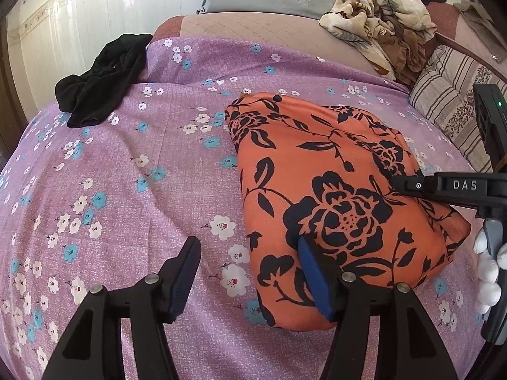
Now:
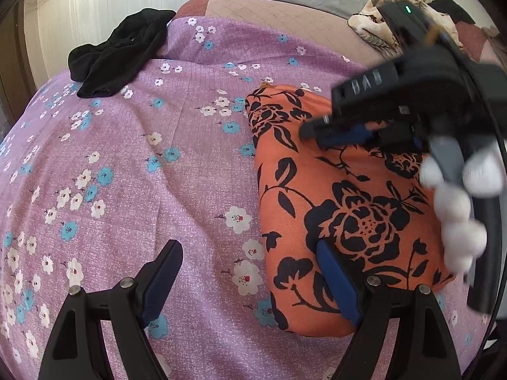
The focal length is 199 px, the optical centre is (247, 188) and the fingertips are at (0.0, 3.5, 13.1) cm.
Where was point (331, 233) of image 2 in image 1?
[311, 230]
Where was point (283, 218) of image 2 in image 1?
[263, 218]
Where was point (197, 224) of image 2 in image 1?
[184, 235]
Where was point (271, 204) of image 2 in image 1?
[251, 206]
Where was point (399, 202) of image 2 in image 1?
[381, 197]
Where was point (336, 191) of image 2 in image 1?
[316, 188]
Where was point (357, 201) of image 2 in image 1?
[338, 197]
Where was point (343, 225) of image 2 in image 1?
[323, 221]
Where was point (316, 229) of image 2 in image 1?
[296, 227]
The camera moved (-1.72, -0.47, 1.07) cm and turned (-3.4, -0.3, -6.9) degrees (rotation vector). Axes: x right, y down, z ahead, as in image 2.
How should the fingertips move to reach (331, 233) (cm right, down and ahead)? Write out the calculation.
Match in image 1: (311, 230)
Lens distortion: too large to triangulate
Depth by eye ≈ 11.1 cm
Right of the camera ≈ 5.1 cm
Down from the camera ≈ 2.8 cm
Offset = (right, down, depth) − fingertips = (5.1, 2.8, 11.1) − (0.0, 3.5, 13.1) = (5.1, -0.7, -2.0) cm
Would the fingertips close on that exact spot? no
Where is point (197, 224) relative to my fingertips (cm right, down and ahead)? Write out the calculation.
Match in image 1: (184, 235)
Lens distortion: too large to triangulate
Depth by eye ≈ 15.2 cm
Right of the camera ≈ -3.9 cm
Down from the camera ≈ 2.9 cm
Offset = (right, down, depth) − fingertips = (-3.9, 2.9, 15.2) − (0.0, 3.5, 13.1) = (-3.9, -0.6, 2.1) cm
Would the fingertips close on that exact spot? no
